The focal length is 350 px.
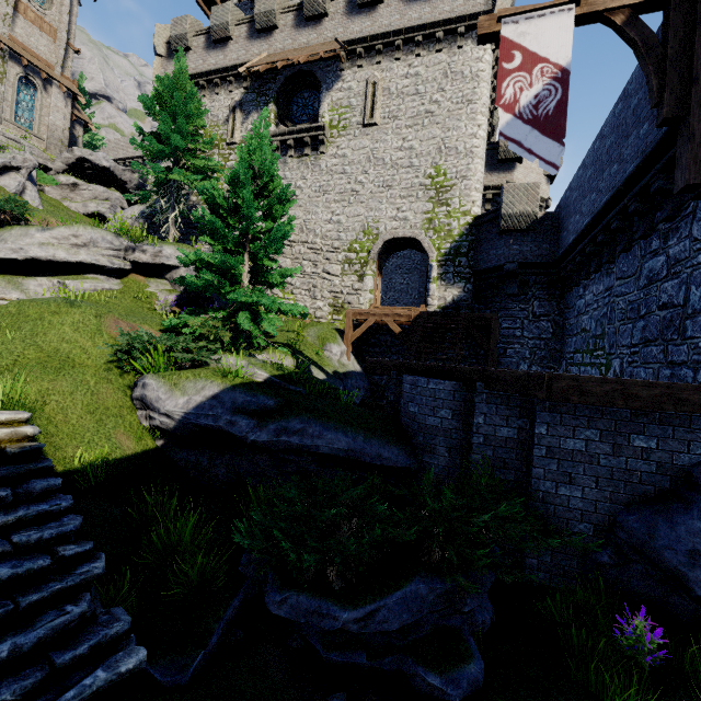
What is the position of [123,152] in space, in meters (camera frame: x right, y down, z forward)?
(-26.57, -23.11, 40.97)

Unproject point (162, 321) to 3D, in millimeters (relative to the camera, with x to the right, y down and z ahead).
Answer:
(-5489, -848, 10242)

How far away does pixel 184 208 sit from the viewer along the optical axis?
1794 centimetres

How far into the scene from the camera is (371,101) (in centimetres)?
1803

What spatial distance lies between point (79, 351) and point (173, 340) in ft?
6.41

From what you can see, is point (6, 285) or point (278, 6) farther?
point (278, 6)

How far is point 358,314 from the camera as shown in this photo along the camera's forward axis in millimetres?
15008

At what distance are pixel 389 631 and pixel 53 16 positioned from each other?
146 ft

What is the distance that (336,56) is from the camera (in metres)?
18.7

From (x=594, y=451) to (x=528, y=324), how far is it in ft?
33.2

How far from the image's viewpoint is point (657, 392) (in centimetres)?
500

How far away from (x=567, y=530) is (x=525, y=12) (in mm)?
8373

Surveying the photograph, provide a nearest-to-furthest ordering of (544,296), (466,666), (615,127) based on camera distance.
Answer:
(466,666)
(615,127)
(544,296)

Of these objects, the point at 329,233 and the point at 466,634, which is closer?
the point at 466,634

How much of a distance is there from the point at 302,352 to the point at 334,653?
9.46 meters

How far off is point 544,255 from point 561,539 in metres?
12.3

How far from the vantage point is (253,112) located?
20344 mm

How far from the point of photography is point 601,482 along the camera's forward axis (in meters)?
5.57

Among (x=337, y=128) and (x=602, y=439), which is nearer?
(x=602, y=439)

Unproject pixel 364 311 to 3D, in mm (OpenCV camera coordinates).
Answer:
(582, -1652, 14891)

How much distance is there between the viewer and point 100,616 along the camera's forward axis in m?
3.78

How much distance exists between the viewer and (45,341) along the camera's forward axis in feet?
25.8

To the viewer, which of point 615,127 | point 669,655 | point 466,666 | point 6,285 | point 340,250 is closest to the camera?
point 466,666
